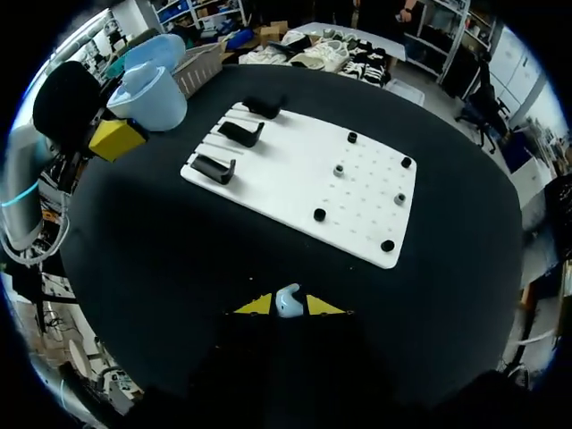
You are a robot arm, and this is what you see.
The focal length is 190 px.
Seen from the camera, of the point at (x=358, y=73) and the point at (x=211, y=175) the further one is the point at (x=358, y=73).
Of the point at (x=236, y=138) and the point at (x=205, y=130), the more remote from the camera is the point at (x=205, y=130).
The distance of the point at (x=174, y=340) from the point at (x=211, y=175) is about 8.3 inches.
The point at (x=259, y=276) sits 7.5 inches from the camera.
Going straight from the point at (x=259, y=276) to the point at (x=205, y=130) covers 9.6 inches.
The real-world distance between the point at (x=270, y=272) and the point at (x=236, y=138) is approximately 6.6 inches.
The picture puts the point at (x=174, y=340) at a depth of 6.7 inches.
